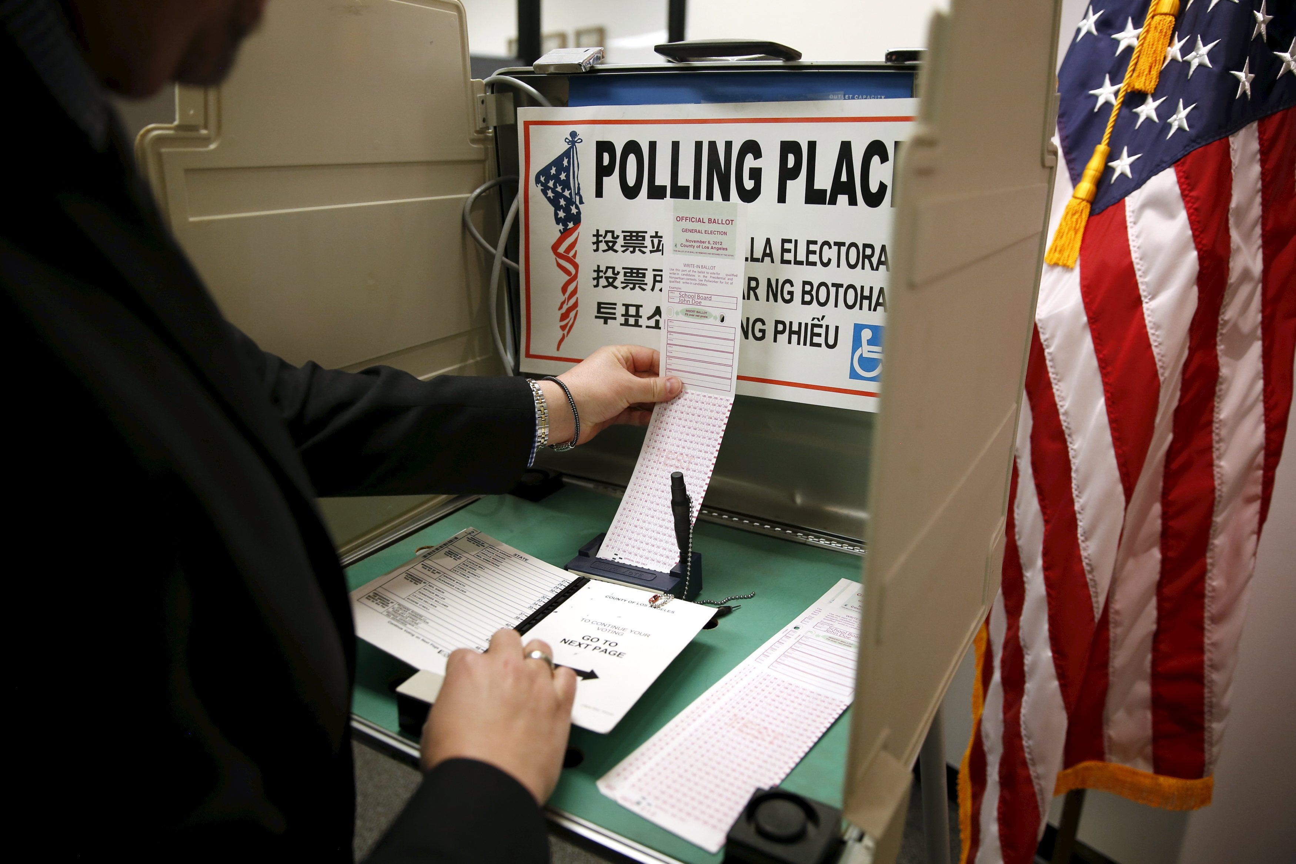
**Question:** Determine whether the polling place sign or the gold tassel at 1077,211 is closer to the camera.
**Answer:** It looks like the polling place sign is nearer.

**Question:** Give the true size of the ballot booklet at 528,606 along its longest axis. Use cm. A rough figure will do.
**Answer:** About 26 cm, I think.

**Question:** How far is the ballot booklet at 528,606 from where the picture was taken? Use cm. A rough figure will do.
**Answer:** The depth is 81 cm.

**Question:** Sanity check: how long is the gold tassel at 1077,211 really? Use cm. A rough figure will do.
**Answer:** It measures roughly 14 cm.

